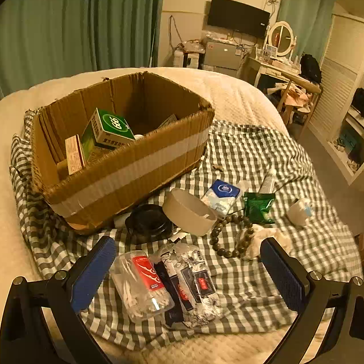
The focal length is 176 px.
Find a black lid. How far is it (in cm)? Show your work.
Pixel: (148, 224)
Endpoints: (144, 204), (153, 241)
Span in pixels = sqrt((153 - 144)^2 + (241 - 204)^2) = 38 px
Actual span ≈ 6.1 cm
Distance = focal length * actual span / span in pixels = 176 * 6.1 / 38 = 28.3 cm
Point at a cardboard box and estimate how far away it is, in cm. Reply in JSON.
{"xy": [126, 169], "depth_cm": 20.4}
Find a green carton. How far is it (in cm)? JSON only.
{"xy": [111, 126], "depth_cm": 28.8}
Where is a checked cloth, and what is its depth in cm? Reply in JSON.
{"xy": [266, 152], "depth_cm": 42.6}
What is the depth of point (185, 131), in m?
0.241
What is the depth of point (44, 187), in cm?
14.2
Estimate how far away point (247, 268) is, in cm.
26.0
